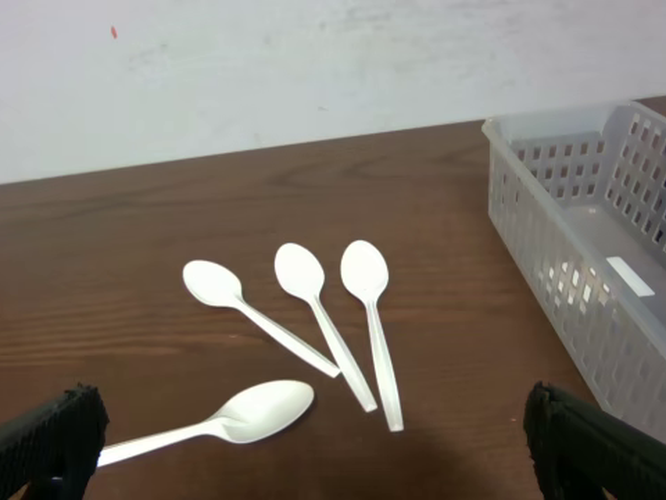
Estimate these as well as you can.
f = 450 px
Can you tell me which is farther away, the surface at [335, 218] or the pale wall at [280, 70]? The pale wall at [280, 70].
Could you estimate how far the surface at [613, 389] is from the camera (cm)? 24.5 cm.
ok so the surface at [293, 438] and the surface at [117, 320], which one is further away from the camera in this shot The surface at [117, 320].
